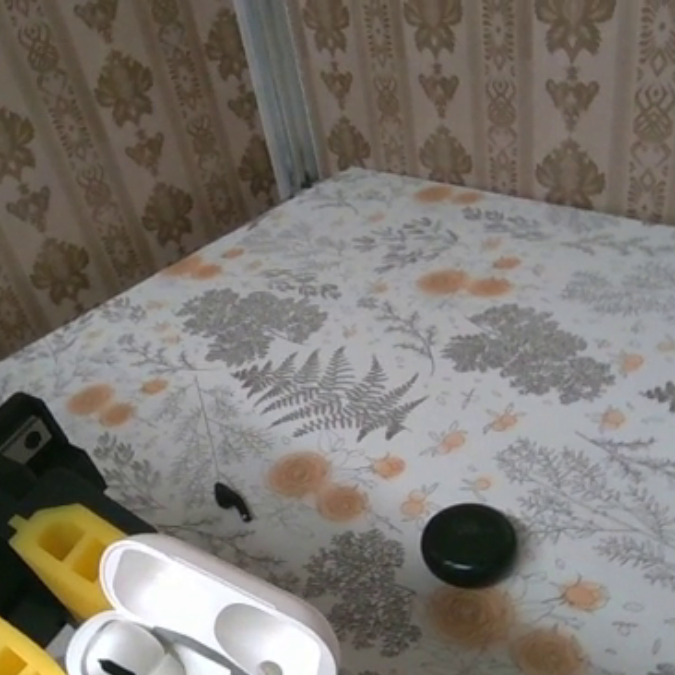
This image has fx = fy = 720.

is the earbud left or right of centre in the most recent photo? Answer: Left.
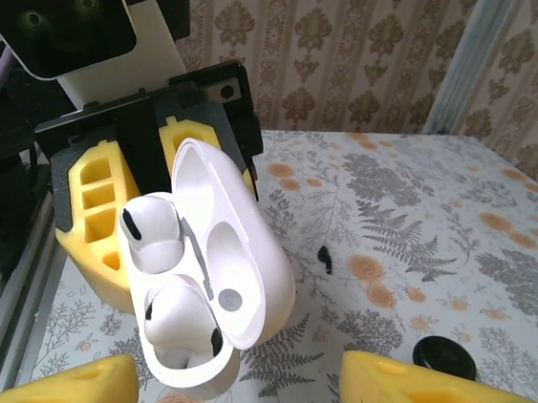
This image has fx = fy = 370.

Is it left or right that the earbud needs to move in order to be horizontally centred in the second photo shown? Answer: Right.
